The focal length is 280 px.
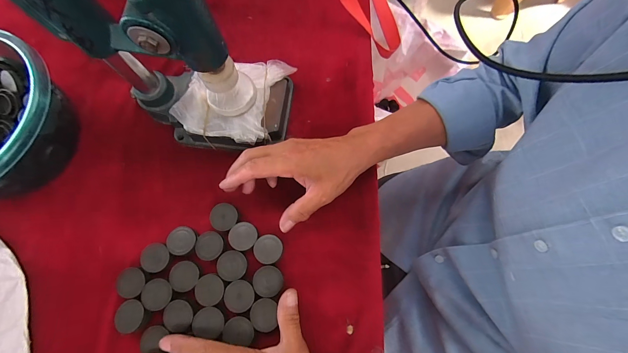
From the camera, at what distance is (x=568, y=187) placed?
9.00 inches

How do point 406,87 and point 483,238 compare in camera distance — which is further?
point 406,87

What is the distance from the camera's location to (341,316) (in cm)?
30.8

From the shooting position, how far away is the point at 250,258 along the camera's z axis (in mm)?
315

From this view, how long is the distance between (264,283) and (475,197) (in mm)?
303

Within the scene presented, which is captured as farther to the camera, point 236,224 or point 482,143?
point 482,143

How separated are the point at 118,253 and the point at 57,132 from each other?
17.0 centimetres

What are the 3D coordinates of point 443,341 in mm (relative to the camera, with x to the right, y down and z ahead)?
(187, 238, 397)

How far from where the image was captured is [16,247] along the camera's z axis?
1.090 feet

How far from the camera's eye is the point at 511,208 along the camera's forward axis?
29.8cm

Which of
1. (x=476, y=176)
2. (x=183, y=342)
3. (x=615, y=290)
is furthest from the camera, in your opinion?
(x=476, y=176)

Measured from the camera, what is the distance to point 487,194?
1.205 ft

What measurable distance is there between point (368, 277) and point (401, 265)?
16.3cm

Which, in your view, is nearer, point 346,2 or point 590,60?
point 590,60

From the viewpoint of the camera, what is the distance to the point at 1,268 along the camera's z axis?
0.32 metres

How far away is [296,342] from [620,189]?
0.954ft

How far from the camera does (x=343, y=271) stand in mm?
318

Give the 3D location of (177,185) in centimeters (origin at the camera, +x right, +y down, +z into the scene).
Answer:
(-17.7, 1.2, 35.7)

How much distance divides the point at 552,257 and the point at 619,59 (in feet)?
0.54

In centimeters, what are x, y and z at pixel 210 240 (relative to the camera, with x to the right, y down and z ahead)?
(-12.1, 7.5, 32.3)

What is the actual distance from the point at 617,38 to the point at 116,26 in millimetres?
409

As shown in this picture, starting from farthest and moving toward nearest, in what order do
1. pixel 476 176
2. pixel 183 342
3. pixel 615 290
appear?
pixel 476 176
pixel 183 342
pixel 615 290

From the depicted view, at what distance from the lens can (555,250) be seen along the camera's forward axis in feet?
0.79
